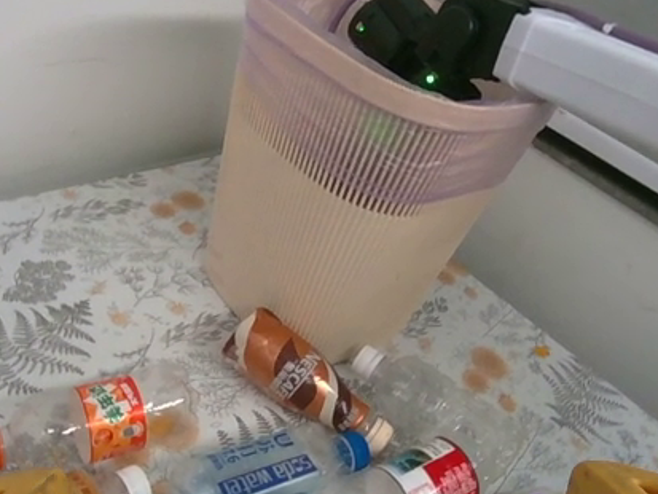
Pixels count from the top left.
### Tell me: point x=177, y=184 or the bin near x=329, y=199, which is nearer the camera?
The bin near x=329, y=199 is the nearer one.

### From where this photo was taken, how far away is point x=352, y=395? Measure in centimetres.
Around 54.9 centimetres.

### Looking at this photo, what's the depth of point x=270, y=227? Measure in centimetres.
54.7 centimetres.

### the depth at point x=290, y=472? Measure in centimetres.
Point x=290, y=472 sits about 44.7 centimetres away.

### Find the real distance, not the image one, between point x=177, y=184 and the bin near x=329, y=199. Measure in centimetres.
Somewhere around 34.6 centimetres.

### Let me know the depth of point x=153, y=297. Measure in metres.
The depth is 0.616 metres.

